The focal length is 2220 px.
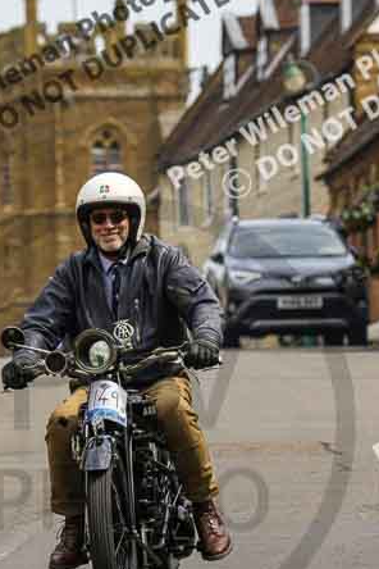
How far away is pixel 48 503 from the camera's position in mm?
13108

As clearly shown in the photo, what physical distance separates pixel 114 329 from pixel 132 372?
0.30 meters

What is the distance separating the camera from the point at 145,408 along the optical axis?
29.0 feet

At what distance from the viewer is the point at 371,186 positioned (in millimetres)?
44274

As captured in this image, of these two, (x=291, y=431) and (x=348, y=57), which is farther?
(x=348, y=57)

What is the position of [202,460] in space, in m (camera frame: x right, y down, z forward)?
(0.05, 0.71, 8.95)

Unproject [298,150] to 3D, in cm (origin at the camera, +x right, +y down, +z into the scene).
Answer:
(296, -362, 5998)

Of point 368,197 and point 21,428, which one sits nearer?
point 21,428

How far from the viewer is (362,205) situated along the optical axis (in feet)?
143

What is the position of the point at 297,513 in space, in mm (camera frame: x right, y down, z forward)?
(592, 1252, 12192)

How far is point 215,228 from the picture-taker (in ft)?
257

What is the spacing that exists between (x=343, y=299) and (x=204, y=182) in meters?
50.0

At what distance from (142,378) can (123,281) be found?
0.40 metres

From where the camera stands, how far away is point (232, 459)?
15.2 m

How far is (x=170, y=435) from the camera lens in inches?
349

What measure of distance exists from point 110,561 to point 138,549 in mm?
550

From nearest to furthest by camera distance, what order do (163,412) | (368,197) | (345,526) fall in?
(163,412), (345,526), (368,197)

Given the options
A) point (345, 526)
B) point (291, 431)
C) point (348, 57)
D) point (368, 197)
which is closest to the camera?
point (345, 526)

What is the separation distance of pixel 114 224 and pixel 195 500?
3.82ft

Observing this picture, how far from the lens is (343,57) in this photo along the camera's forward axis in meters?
52.4

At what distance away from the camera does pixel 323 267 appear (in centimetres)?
2970

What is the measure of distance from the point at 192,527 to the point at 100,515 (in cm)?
95
